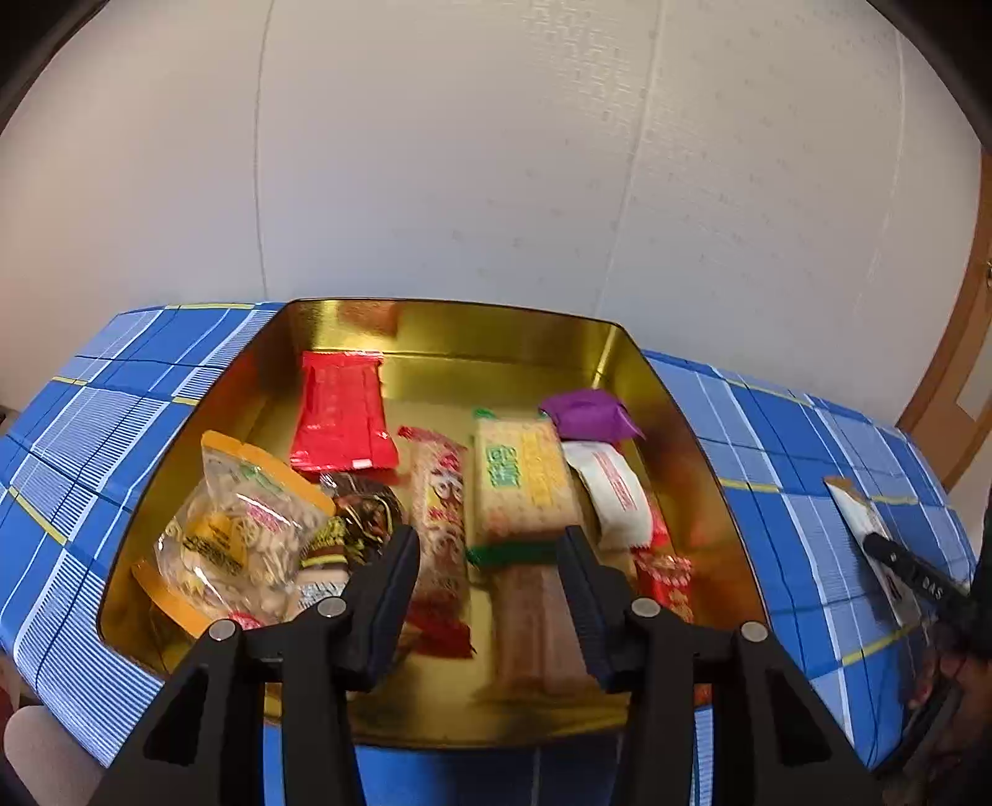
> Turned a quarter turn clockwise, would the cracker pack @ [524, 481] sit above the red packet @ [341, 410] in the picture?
no
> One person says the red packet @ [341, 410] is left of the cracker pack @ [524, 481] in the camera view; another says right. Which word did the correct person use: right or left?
left
